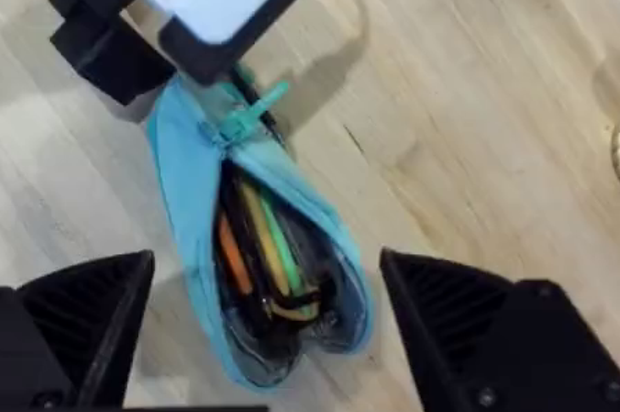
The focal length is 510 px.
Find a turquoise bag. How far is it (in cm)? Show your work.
Location: (206, 130)
Opposite edges: (179, 251), (316, 192)
Size in pixels = sqrt((316 - 179)**2 + (251 - 192)**2) = 149 px
Actual size ~ 9.5 cm
Depth = focal length * actual size / size in pixels = 510 * 9.5 / 149 = 32.5 cm
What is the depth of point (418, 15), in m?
0.43
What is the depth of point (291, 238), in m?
0.38
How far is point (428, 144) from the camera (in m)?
0.42
